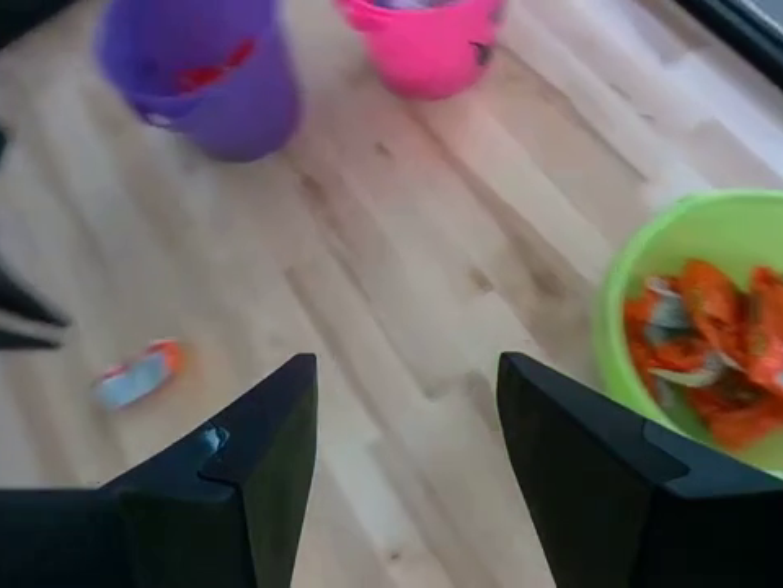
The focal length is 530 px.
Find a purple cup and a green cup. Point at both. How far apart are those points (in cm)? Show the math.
Purple cup: at (165, 38), depth: about 44.8 cm
Green cup: at (744, 229), depth: about 29.6 cm
Gap in the image plane: about 42.6 cm
Depth gap = 44.8 - 29.6 = 15.2 cm
Total distance = sqrt(gap in the image plane^2 + depth gap^2) = sqrt(42.6^2 + 15.2^2) = 45.2 cm
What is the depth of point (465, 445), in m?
0.374
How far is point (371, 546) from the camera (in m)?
0.366
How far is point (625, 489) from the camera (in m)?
0.065
